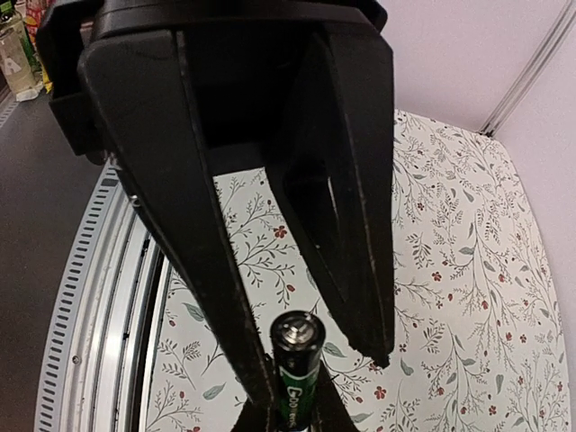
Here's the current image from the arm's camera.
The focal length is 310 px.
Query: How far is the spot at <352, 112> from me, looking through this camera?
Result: 6.1cm.
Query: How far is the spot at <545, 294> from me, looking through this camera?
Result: 44.1cm.
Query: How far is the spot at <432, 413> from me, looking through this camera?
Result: 31.7cm.
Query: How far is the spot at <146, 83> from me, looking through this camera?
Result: 4.7cm.
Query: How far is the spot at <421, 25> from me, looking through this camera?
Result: 51.2cm.
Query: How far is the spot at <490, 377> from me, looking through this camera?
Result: 34.9cm.
